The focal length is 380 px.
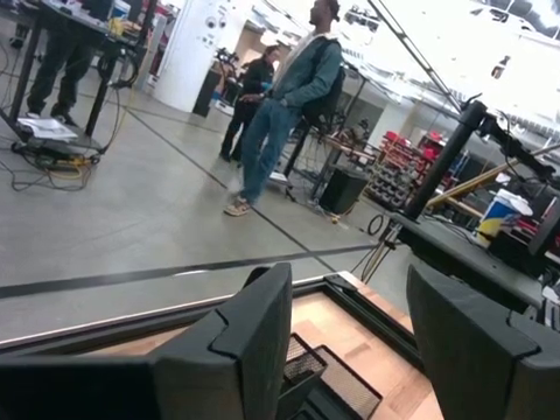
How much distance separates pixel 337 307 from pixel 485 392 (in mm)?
686

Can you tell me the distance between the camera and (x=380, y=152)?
4.78 meters

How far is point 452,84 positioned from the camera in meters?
4.45

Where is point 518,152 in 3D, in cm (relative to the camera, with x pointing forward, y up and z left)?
(108.0, 17.6, -72.5)

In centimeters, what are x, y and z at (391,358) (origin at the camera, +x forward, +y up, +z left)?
(63.1, -25.6, -19.2)

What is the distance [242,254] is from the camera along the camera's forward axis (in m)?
2.65

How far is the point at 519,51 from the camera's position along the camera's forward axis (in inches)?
156.00

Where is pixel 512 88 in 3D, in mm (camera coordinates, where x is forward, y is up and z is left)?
(4118, 1416, -2693)

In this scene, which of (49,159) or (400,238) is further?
(49,159)

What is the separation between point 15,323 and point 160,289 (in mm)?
615

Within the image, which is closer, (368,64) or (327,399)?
(327,399)

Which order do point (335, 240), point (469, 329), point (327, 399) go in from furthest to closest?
point (335, 240) → point (327, 399) → point (469, 329)

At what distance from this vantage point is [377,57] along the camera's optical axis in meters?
4.90

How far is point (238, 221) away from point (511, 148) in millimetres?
2356

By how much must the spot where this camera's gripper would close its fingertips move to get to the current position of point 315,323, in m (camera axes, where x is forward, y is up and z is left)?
(0.531, -0.174, -0.040)

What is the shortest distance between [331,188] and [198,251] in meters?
2.27

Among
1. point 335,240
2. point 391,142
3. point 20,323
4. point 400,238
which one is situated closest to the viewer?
point 400,238

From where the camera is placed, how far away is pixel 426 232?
102.1 cm

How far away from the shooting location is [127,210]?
2567 millimetres

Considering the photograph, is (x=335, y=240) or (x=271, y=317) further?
(x=335, y=240)

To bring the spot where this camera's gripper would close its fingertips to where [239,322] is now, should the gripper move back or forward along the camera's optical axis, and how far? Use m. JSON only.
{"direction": "back", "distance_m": 0.038}

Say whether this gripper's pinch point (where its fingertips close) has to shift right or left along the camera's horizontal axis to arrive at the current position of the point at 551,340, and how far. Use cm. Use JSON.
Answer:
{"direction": "right", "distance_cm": 2.5}

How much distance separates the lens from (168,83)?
5.21 meters

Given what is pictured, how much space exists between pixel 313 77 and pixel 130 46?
4.316ft

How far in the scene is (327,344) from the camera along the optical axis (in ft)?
1.96

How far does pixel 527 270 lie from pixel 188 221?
7.270ft

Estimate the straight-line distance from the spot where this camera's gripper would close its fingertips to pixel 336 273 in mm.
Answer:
738
